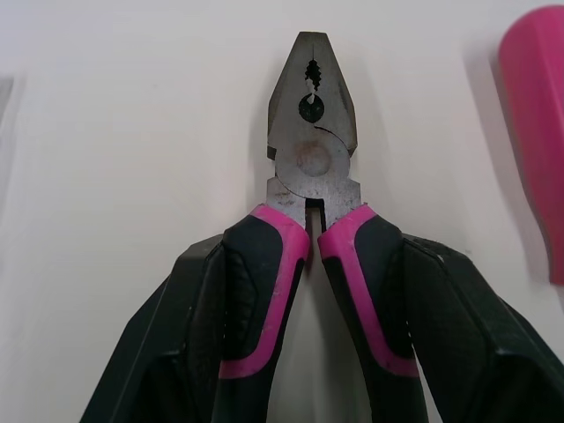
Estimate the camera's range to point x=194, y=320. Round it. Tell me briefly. Depth: 0.06 m.
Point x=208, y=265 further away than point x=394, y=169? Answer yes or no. no
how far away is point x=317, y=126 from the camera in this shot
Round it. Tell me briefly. 0.11 m, roughly.
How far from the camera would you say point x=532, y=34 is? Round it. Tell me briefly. Around 0.11 m.
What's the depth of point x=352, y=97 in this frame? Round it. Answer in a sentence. It's 0.12 m away.
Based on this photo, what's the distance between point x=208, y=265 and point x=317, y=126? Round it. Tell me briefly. Straight line: 0.06 m.
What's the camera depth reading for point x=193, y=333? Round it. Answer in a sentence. It's roughly 0.06 m from the lens.
